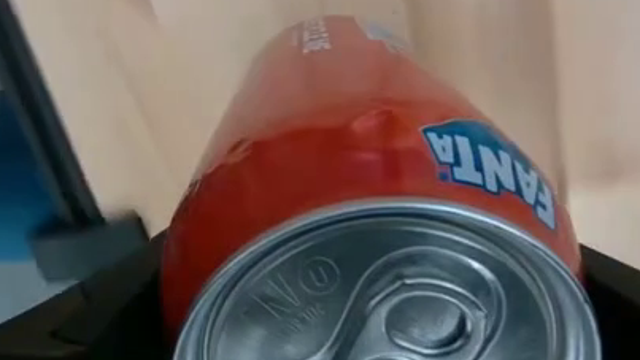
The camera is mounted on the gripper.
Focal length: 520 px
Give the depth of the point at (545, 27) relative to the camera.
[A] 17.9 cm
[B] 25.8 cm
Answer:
A
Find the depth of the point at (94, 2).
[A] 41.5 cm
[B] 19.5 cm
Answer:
B
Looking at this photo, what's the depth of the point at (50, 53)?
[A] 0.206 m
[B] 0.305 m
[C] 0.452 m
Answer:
A
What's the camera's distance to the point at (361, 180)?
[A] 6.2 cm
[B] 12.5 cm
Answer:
A
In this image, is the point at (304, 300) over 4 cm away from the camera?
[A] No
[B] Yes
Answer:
B
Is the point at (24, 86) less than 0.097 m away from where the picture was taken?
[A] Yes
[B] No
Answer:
B
